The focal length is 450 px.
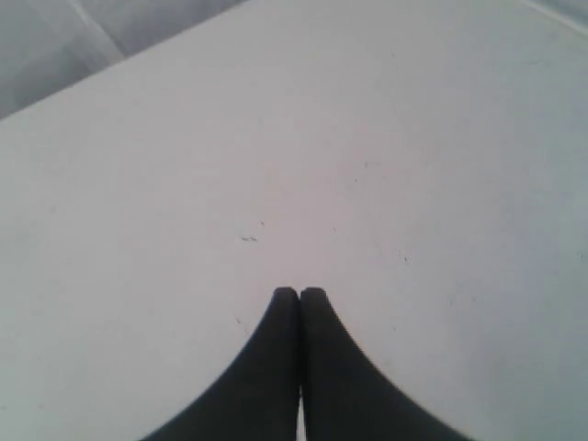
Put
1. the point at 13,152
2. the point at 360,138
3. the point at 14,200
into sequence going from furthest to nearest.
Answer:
the point at 13,152 → the point at 14,200 → the point at 360,138

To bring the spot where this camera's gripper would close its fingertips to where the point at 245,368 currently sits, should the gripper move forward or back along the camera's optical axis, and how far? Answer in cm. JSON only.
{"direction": "back", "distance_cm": 4.1}

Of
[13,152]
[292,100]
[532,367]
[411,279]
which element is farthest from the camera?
[13,152]

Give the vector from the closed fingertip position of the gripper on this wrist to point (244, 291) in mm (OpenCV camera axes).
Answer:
(-33, 29, 181)

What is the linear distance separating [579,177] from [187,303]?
0.257m

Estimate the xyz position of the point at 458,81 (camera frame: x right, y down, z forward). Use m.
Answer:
(0.134, -0.095, 0.365)

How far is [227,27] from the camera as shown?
621 mm

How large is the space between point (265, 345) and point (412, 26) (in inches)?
16.95

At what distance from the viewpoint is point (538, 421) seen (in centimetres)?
19.5

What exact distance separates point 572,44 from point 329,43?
0.227m

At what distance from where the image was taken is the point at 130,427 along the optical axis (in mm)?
270

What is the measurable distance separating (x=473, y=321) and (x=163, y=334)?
0.637 feet

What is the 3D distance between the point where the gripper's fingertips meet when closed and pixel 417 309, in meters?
0.147

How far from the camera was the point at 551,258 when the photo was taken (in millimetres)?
238

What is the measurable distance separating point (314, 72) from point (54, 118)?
1.272 ft

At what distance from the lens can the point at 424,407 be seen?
212 mm

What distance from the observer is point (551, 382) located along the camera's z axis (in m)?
0.202

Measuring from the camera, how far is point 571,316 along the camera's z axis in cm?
21.6

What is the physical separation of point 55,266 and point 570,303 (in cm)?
38.0

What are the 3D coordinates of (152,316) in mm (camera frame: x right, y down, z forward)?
(-97, 81, 317)

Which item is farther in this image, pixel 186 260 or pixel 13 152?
pixel 13 152

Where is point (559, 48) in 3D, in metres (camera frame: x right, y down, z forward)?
(0.204, -0.116, 0.348)

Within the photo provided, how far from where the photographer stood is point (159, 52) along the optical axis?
0.652 metres

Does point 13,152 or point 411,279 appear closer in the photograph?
point 411,279

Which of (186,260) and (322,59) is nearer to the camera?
(186,260)

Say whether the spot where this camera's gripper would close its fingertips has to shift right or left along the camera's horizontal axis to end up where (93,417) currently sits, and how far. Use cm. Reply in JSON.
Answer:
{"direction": "left", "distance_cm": 12.5}

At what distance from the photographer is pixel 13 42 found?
2.205ft
